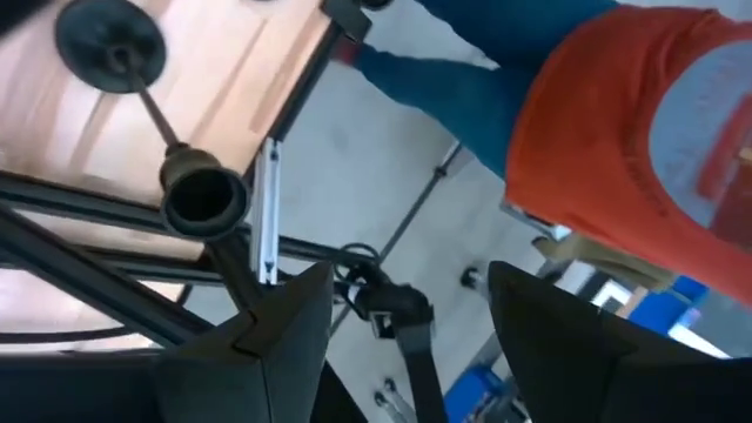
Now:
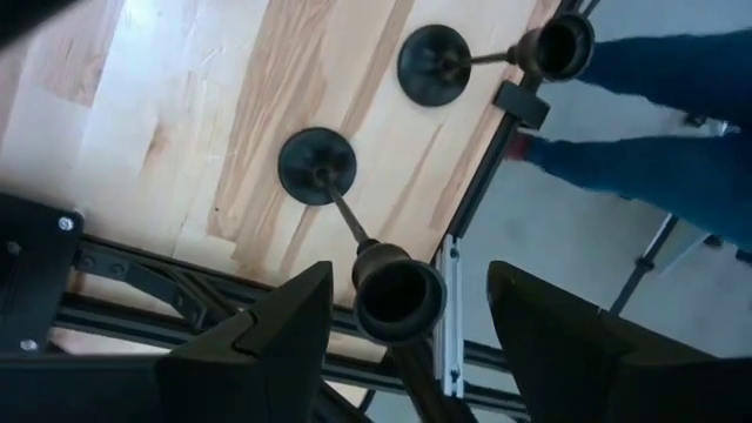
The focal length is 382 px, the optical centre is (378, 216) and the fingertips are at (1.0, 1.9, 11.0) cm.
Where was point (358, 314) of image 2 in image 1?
[167, 213]
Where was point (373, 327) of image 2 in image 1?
[182, 225]
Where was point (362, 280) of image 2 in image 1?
[171, 182]
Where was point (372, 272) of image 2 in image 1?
[181, 176]
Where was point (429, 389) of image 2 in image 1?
[245, 279]
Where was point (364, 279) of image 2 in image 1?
[173, 181]
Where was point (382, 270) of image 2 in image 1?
[191, 175]
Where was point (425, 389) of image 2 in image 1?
[242, 280]
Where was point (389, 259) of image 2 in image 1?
[199, 164]
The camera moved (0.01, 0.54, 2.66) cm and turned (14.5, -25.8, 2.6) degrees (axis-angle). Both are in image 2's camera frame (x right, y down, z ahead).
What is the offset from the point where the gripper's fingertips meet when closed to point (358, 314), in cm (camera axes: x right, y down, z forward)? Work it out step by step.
In image 1: (167, 213)
Lens distortion: small
Without the rotation = (167, 213) rotated by (-14.5, 25.8, -2.6) degrees = (357, 312)
Parallax in y = 312 - 314 = -2 px, too small to triangulate
Depth by eye ~ 13.1 cm
Right of the camera = (x - centre x) * depth / focal length = (358 - 378) * 13.1 / 382 = -0.7 cm
Down from the camera = (y - centre y) * depth / focal length = (314 - 216) * 13.1 / 382 = 3.4 cm
Offset = (right, down, depth) - fingertips = (-0.7, 3.4, 13.1) - (1.0, 1.9, 11.0) = (-1.7, 1.5, 2.1) cm
Between the fingers? no
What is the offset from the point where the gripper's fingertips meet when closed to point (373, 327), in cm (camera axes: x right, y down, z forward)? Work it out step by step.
In image 1: (182, 225)
Lens distortion: small
Without the rotation = (182, 225) rotated by (-14.5, 25.8, -2.6) degrees = (369, 324)
Parallax in x = 369 - 373 = -4 px, too small to triangulate
Depth by eye ~ 13.3 cm
Right of the camera = (x - centre x) * depth / focal length = (373 - 378) * 13.3 / 382 = -0.2 cm
Down from the camera = (y - centre y) * depth / focal length = (327 - 216) * 13.3 / 382 = 3.9 cm
Offset = (right, down, depth) - fingertips = (-0.2, 3.9, 13.3) - (1.0, 1.9, 11.0) = (-1.2, 2.0, 2.3) cm
Between the fingers? no
